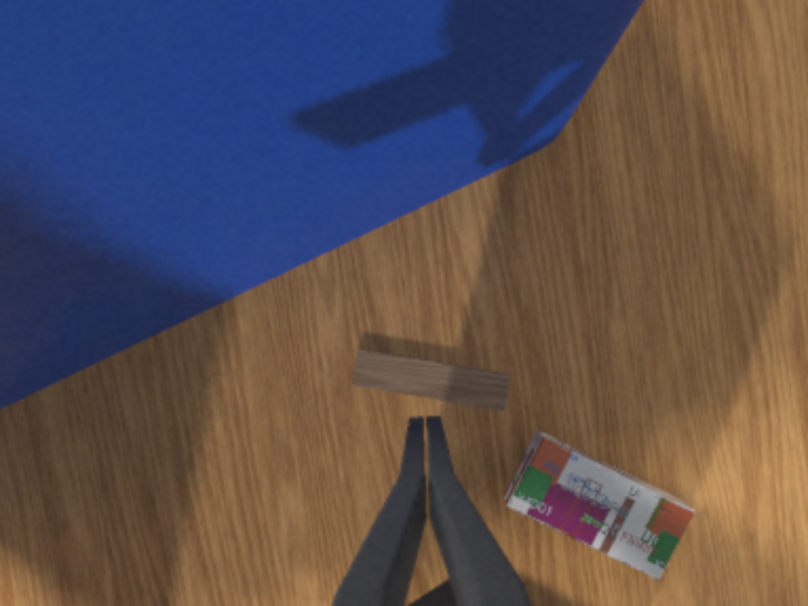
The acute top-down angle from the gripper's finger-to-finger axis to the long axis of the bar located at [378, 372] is 11°.
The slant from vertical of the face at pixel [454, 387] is 90°.
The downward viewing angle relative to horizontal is 84°.
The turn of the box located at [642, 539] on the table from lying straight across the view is 26°.
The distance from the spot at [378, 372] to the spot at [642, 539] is 12.1 cm.
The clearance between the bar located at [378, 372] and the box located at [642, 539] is 1.6 cm.
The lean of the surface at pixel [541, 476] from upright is 89°.
